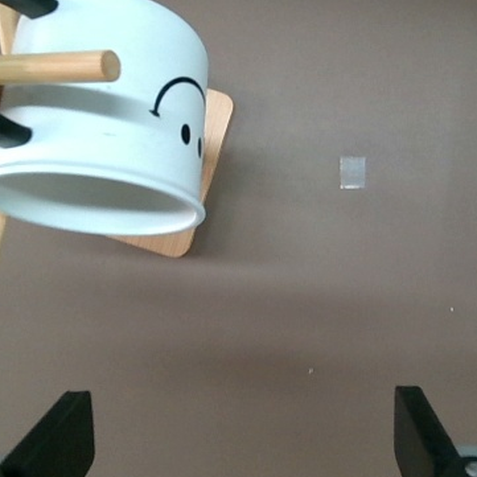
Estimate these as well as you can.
[request] Would a leftward sideways sweep of the gripper, in the camera's view, be the direction that could clip the cup at column 97, row 134?
[reply] Yes.
[request] If the arm jogs its gripper a bit to the left in the camera image, does that move it away from or toward the wooden peg at column 50, row 65?
[reply] Toward.
